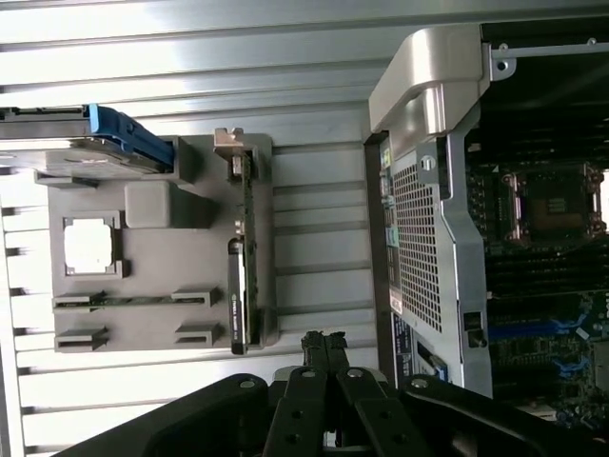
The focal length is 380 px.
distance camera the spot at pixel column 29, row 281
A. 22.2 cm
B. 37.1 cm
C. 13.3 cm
B.
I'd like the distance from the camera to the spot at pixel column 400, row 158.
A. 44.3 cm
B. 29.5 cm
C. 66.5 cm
B.
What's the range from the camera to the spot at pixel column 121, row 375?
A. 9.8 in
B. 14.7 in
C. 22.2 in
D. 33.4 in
B.
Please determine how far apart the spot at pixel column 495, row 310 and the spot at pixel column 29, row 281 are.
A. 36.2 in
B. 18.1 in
B.
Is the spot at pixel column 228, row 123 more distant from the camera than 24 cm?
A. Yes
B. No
A.
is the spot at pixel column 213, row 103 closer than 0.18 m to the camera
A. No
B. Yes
A.
